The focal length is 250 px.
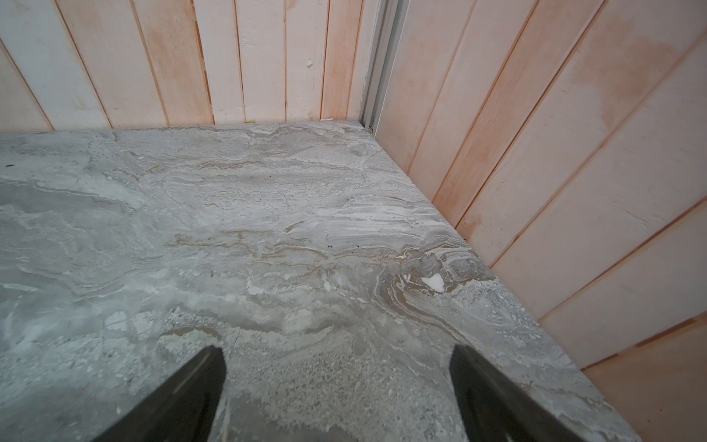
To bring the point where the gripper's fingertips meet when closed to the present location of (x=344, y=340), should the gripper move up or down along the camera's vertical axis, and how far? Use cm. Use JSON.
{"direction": "down", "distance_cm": 3.7}

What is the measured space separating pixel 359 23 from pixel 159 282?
43.9 cm

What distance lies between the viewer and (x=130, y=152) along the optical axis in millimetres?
304

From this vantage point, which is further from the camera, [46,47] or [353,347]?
[46,47]

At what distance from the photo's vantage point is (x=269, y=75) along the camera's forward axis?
0.401 m

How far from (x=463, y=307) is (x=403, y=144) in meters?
0.302

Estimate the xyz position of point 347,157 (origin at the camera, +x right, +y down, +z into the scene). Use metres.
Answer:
(0.012, -0.086, 0.375)

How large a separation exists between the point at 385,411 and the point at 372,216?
0.177 m

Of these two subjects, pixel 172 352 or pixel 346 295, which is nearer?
pixel 172 352

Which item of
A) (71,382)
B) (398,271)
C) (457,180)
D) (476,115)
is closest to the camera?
(71,382)

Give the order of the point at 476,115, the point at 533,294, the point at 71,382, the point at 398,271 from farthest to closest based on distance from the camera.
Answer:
the point at 476,115, the point at 533,294, the point at 398,271, the point at 71,382

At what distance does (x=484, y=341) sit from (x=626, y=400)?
0.155 metres

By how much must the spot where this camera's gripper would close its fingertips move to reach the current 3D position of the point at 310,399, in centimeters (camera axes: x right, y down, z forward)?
(-1.9, 5.9, 6.5)

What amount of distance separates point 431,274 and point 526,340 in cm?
8.9

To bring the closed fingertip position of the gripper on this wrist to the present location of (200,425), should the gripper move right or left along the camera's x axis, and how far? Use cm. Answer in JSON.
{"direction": "left", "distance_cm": 4.8}

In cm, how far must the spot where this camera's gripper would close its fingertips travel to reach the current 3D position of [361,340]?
10.4

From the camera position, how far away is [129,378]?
15.3cm

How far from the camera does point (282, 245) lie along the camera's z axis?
0.242 metres

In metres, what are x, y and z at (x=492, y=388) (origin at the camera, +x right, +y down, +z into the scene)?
(0.047, 0.049, 0.075)

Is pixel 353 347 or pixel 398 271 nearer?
pixel 353 347

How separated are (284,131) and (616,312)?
43.3 centimetres

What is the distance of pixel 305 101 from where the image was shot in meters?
0.447

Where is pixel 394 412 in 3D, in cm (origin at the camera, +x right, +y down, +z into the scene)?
(3.7, 11.9, 16.1)

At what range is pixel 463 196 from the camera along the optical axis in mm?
354

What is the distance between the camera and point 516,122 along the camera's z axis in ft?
0.892

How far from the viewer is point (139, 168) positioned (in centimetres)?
28.8

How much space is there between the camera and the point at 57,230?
0.711 ft
